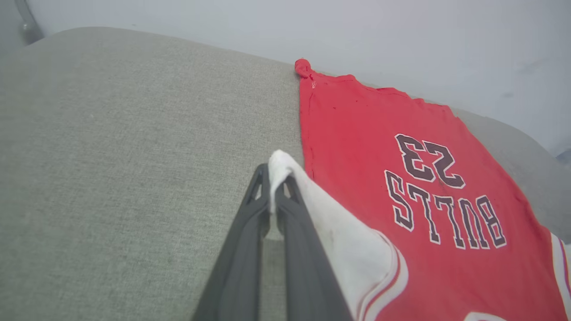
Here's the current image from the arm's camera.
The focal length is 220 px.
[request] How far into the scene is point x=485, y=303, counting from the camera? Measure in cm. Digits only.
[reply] 18.8
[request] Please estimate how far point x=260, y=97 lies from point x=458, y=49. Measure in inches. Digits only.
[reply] 23.4
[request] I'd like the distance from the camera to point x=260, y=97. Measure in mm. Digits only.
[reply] 308
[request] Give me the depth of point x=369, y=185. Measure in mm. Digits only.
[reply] 246
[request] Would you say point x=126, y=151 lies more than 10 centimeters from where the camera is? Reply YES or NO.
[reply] YES
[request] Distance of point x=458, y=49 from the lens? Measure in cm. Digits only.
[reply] 56.0
